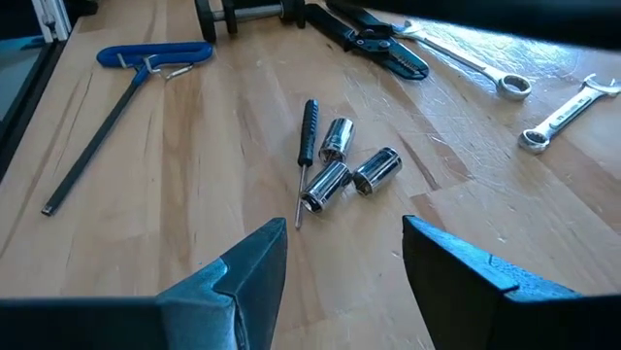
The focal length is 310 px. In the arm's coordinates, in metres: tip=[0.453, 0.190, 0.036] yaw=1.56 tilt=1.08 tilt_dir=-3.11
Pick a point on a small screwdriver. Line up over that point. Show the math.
Small screwdriver: at (306, 136)
Going straight down, the gripper lands at: (346, 283)
Error right in the picture ≈ -0.020 m
Error up in the picture ≈ 0.093 m
Picture right, in the arm's axes = (cos(yaw), sin(yaw)) = (cos(1.56), sin(1.56)) = (0.011, 1.000)
Picture up, in the arm's axes = (-sin(yaw), cos(yaw)) = (-1.000, 0.011)
Move = error right · picture right + error up · picture up = -0.020 · (0.011, 1.000) + 0.093 · (-1.000, 0.011) = (-0.093, -0.019) m
New position = tip + move = (0.453, 0.190) + (-0.093, -0.019) = (0.360, 0.171) m
Distance to move = √((-0.093)² + (-0.019)²) = 0.095 m
Lined up before moving (within 0.02 m)? 0.095 ≥ 0.02, so no
